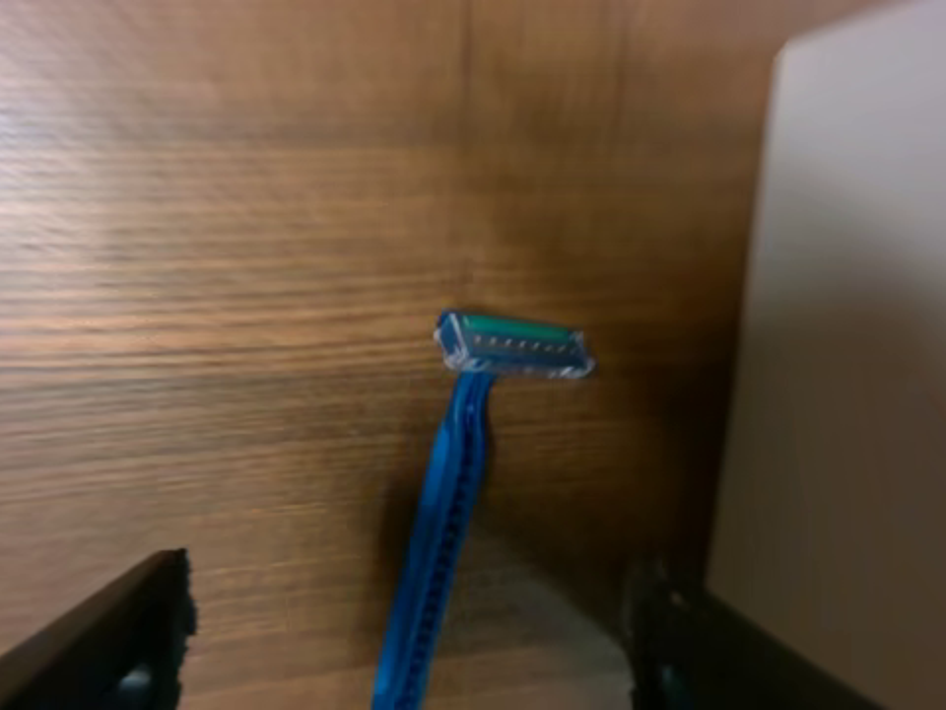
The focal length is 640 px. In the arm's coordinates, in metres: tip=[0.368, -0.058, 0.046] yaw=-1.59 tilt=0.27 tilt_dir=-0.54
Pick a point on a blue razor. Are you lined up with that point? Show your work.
Blue razor: pixel (495, 346)
Where the gripper would land: (371, 441)
Error right in the image ≈ 0.028 m
Error up in the image ≈ 0.025 m
Image right, in the arm's axes = (cos(yaw), sin(yaw)) = (cos(-1.59), sin(-1.59)) = (-0.019, -1.000)
Image up, in the arm's axes = (-sin(yaw), cos(yaw)) = (1.000, -0.019)
Move = error right · image right + error up · image up = 0.028 · (-0.019, -1.000) + 0.025 · (1.000, -0.019) = (0.024, -0.028) m
Target = tip + move = (0.368, -0.058) + (0.024, -0.028) = (0.392, -0.086) m
Length of the move = √(0.024² + (-0.028)²) = 0.037 m
Lined up (within 0.02 m)? 0.037 ≥ 0.02, so no
